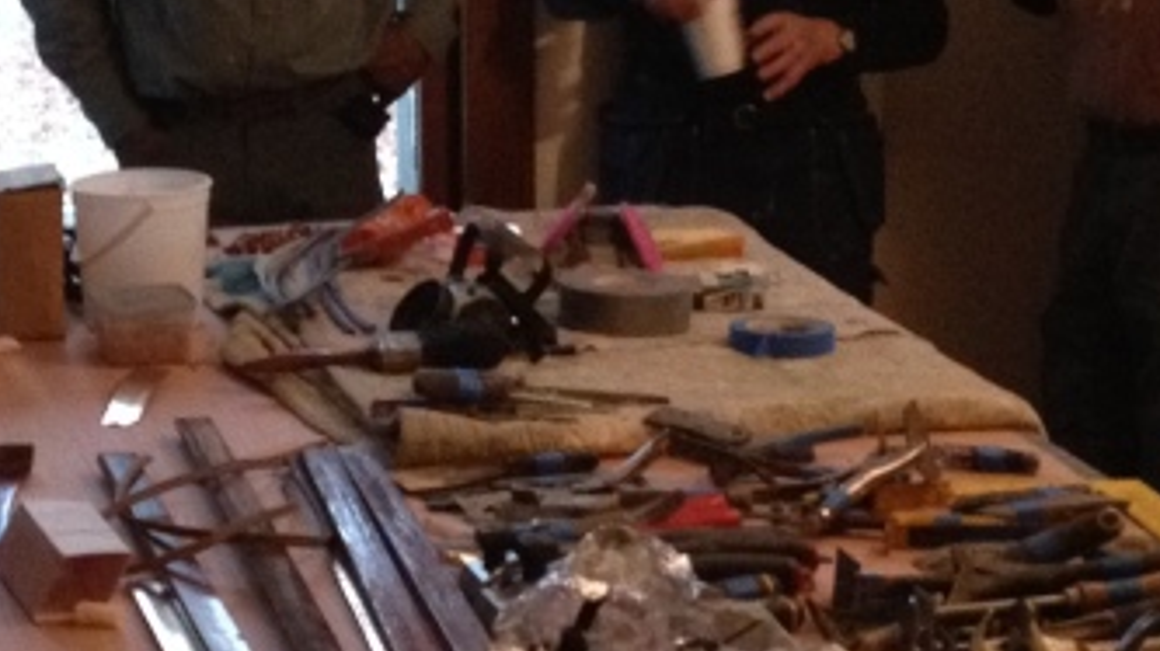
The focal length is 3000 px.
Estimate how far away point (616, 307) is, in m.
3.162
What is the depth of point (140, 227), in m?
3.270
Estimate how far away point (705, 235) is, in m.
3.588
